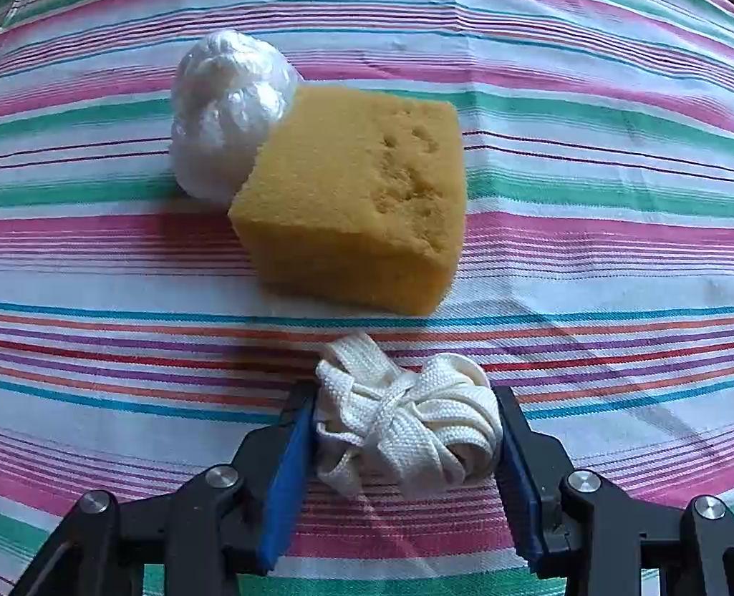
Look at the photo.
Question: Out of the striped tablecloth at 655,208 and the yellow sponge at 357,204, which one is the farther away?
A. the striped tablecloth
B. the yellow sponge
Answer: A. the striped tablecloth

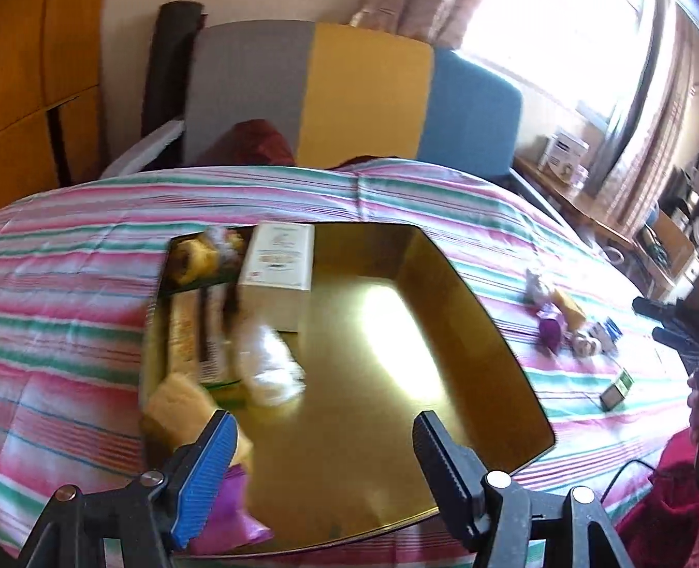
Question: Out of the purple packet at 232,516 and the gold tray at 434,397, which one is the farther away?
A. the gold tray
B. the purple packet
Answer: A. the gold tray

